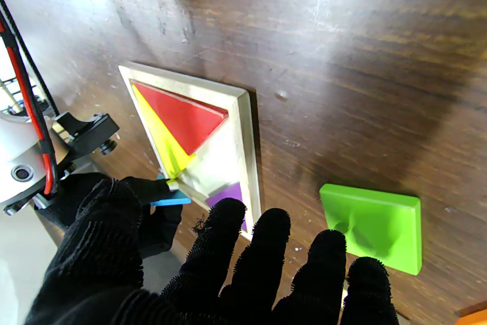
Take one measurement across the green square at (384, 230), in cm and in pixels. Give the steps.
Real size ≈ 5.0 cm
Endpoints: (327, 222), (421, 236)
Apparent size = √((421 − 327)² + (236 − 222)²) = 95 px
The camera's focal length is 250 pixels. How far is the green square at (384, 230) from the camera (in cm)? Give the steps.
Distance from the camera = focal length × real size ÷ apparent size = 250 × 5.0 ÷ 95 = 13.2 cm
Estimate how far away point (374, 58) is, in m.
0.096
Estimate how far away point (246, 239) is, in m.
0.294
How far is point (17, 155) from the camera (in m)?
0.178
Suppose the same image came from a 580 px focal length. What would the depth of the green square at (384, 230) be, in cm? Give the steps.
Distance from the camera = focal length × real size ÷ apparent size = 580 × 5.0 ÷ 95 = 30.5 cm
